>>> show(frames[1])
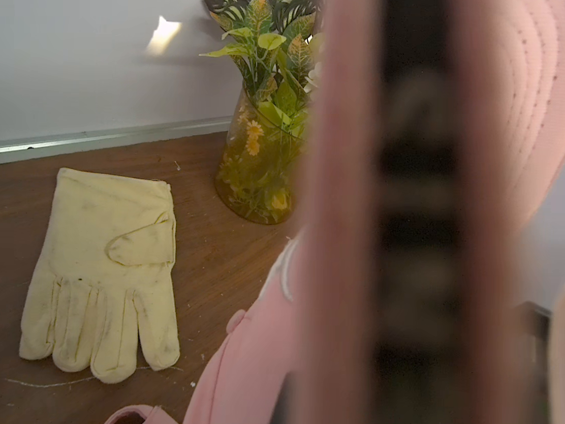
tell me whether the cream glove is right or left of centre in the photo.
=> Left.
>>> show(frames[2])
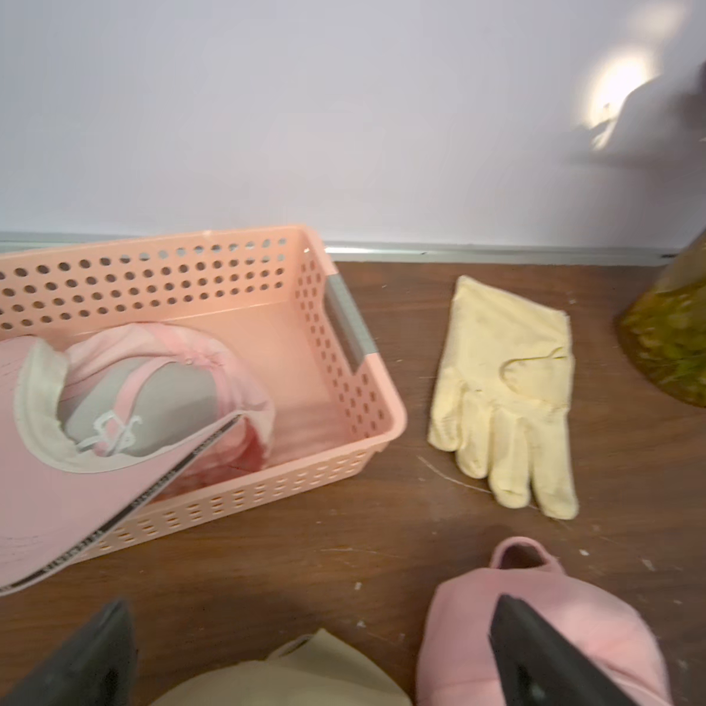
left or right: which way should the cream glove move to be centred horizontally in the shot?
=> Left.
